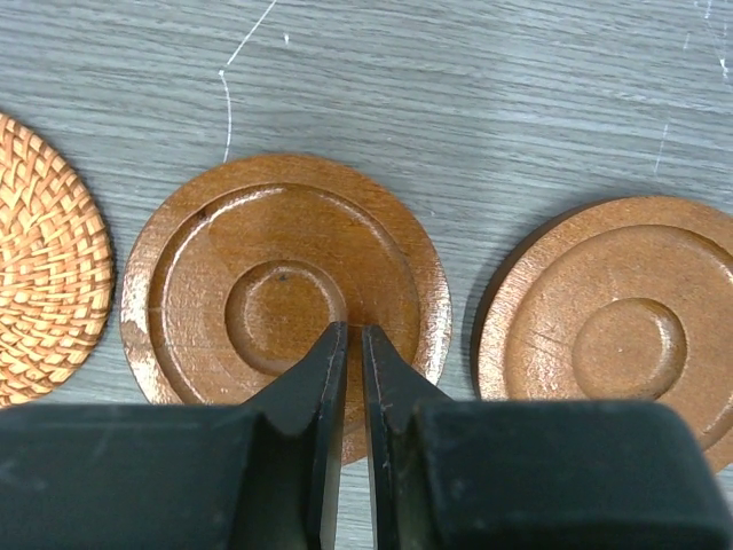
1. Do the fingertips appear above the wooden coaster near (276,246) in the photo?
No.
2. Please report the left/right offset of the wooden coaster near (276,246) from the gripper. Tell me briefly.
Roughly 2.5 cm to the left.
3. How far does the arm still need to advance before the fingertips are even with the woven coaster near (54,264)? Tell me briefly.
1.7 cm forward.
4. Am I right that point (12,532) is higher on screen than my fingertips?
No.
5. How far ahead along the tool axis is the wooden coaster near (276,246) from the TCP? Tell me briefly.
2.0 cm in the pointing direction.
